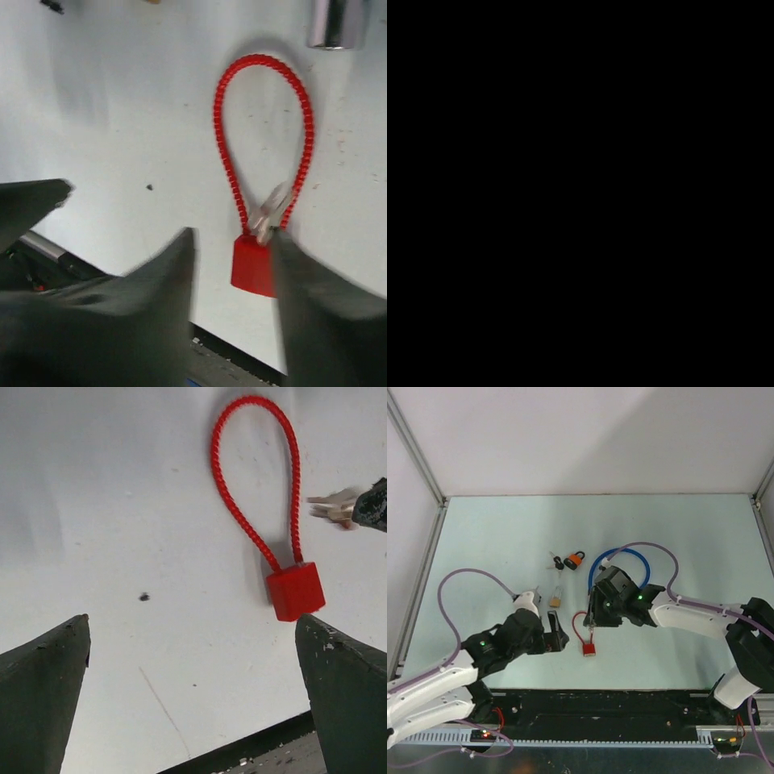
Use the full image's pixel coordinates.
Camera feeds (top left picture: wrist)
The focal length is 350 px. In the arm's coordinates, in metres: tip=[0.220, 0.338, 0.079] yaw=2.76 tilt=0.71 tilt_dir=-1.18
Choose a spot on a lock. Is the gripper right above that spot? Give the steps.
Lock: pixel (253, 266)
Where the gripper would land: (289, 188)
Gap right in the image ≈ -0.013 m
Gap up in the image ≈ -0.047 m
Image right, in the arm's axes = (cos(yaw), sin(yaw)) = (cos(2.76), sin(2.76)) = (-0.928, 0.372)
Image up, in the arm's axes = (-sin(yaw), cos(yaw)) = (-0.372, -0.928)
Move = gap right · image right + gap up · image up = -0.013 · (-0.928, 0.372) + (-0.047) · (-0.372, -0.928) = (0.030, 0.039) m
New position = tip + move = (0.220, 0.338) + (0.030, 0.039) = (0.250, 0.377) m
Distance to move = √(0.030² + 0.039²) = 0.049 m
Lined up (within 0.02 m)? 0.049 ≥ 0.02, so no
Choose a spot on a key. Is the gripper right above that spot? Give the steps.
Key: pixel (273, 206)
Where the gripper would land: (289, 188)
Gap right in the image ≈ -0.010 m
Gap up in the image ≈ -0.014 m
Image right, in the arm's axes = (cos(yaw), sin(yaw)) = (cos(2.76), sin(2.76)) = (-0.928, 0.372)
Image up, in the arm's axes = (-sin(yaw), cos(yaw)) = (-0.372, -0.928)
Move = gap right · image right + gap up · image up = -0.010 · (-0.928, 0.372) + (-0.014) · (-0.372, -0.928) = (0.014, 0.009) m
New position = tip + move = (0.220, 0.338) + (0.014, 0.009) = (0.234, 0.347) m
Distance to move = √(0.014² + 0.009²) = 0.017 m
Lined up (within 0.02 m)? 0.017 < 0.02, so yes
